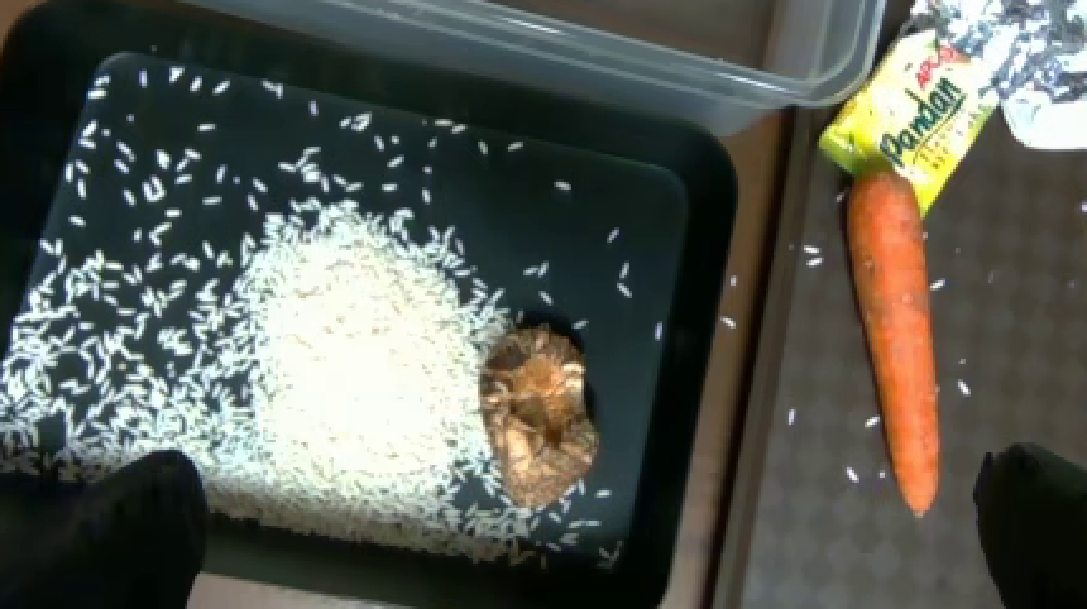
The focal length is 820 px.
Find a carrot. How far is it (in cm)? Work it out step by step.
Pixel: (883, 211)
Opposite edges: (878, 174), (916, 513)
Span in the image = √((916 − 878)² + (513 − 174)²) = 341 px
Real span ≈ 13.4 cm
Distance = focal length × real span ÷ span in the image = 820 × 13.4 ÷ 341 = 32.2 cm
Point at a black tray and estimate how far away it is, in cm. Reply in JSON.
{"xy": [648, 170], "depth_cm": 34.3}
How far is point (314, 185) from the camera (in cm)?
32.9
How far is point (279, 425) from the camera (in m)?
0.313
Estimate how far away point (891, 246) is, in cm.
32.0
